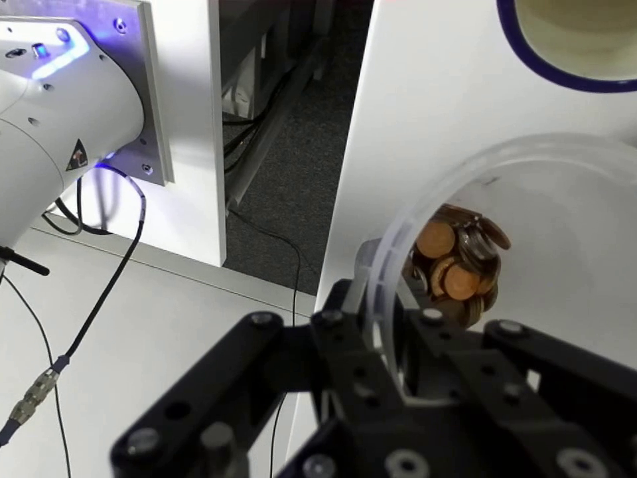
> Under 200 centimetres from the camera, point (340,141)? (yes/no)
Yes
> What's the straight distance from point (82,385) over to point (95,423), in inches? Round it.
Straight line: 6 inches.
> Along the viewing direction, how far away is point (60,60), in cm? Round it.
I'd estimate 47 centimetres.
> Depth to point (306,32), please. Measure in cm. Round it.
Its depth is about 118 centimetres.
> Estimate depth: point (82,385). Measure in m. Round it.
It's 1.71 metres away.
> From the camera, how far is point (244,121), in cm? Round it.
Roughly 110 centimetres from the viewpoint.
